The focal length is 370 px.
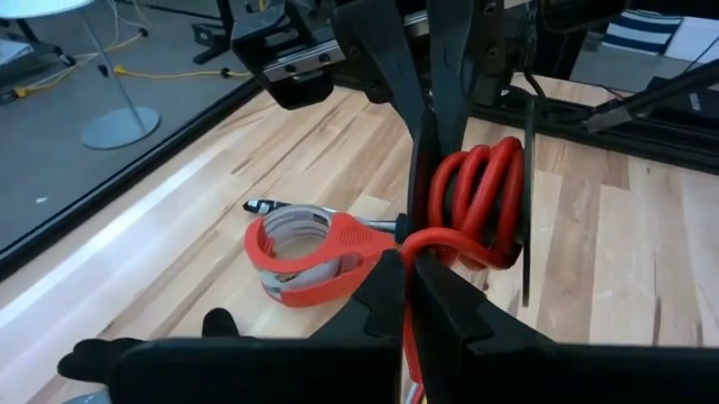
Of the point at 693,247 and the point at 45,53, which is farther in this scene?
the point at 45,53

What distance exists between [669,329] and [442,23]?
0.349 metres

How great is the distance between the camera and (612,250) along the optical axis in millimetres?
382

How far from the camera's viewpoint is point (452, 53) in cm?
14.6

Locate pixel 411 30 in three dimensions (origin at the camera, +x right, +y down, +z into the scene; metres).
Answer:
(0.022, -0.080, 0.166)

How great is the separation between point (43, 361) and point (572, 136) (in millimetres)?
648

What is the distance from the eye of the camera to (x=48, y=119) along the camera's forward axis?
212.4 cm

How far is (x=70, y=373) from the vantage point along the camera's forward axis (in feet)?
0.829

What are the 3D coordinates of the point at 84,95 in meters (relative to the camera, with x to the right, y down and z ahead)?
(-1.800, -0.711, 2.325)

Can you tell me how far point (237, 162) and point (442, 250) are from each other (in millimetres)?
442

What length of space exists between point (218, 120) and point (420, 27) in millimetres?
476

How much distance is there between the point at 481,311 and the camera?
66 millimetres

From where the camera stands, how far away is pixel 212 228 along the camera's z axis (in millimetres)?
414

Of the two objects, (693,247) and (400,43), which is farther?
(693,247)

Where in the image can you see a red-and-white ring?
[303, 253]

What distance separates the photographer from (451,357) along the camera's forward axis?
62mm

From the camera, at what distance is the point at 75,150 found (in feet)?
6.225

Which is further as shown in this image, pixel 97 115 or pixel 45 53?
pixel 45 53
